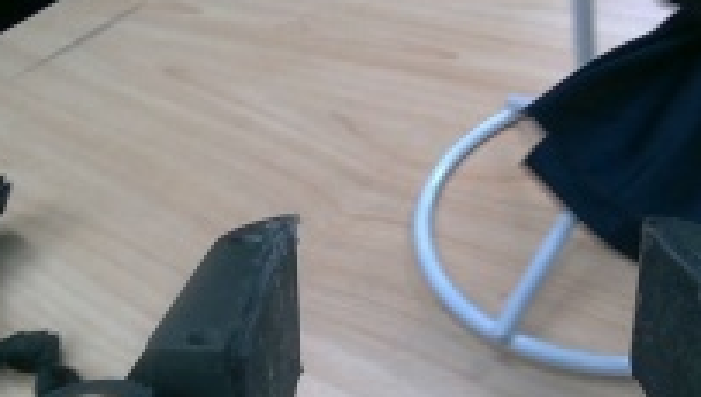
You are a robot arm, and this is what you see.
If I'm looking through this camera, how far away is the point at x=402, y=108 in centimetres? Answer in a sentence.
Measured from the camera, the point at x=402, y=108 is 31.0 cm away.
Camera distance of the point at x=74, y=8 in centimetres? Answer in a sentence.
The distance from the camera to the point at x=74, y=8 is 49.2 cm.
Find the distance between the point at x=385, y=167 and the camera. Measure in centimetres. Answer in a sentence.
From the lens, the point at x=385, y=167 is about 28.3 cm away.
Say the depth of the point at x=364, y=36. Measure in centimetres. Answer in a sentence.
The estimated depth of the point at x=364, y=36 from the camera is 36.8 cm.
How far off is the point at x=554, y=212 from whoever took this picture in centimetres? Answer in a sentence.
The range from the camera to the point at x=554, y=212 is 24.1 cm.
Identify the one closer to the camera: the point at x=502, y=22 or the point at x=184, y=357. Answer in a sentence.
Looking at the point at x=502, y=22 and the point at x=184, y=357, the camera sits closer to the point at x=184, y=357.
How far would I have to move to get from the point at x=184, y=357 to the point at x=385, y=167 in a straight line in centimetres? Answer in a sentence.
The Euclidean distance from the point at x=184, y=357 to the point at x=385, y=167 measures 21.7 cm.
